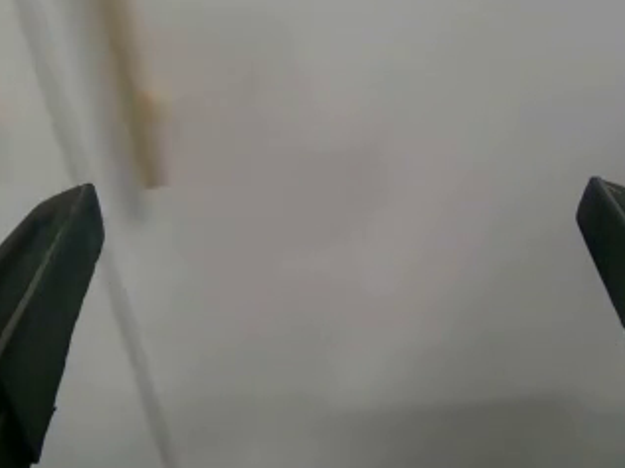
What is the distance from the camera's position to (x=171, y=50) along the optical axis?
246mm

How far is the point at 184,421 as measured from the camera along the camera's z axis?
0.430 m

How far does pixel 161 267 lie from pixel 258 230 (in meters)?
0.054

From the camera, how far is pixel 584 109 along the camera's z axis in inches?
11.46

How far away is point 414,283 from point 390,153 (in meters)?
0.093

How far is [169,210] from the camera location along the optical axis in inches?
11.79

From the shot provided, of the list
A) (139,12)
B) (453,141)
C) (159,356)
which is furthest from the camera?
(159,356)

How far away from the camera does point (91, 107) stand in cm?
25.8

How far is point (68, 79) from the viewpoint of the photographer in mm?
249

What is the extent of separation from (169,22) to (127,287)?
14.7 cm

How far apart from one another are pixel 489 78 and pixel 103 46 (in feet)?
0.515

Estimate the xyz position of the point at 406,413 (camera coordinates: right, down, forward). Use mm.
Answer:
(67, 127, 458)

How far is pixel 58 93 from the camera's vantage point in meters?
0.253

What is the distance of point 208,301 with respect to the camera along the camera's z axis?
34.6cm

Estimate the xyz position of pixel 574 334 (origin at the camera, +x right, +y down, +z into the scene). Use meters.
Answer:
(0.167, 0.064, 0.413)

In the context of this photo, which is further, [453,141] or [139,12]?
[453,141]

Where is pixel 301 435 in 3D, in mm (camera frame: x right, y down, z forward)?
(-8, 144, 461)

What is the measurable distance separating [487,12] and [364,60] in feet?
0.166

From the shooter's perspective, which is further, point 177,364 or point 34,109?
point 177,364

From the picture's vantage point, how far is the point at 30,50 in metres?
0.240

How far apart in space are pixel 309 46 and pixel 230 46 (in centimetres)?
3.1

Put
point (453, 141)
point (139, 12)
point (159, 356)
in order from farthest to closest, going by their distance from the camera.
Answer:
point (159, 356) > point (453, 141) > point (139, 12)
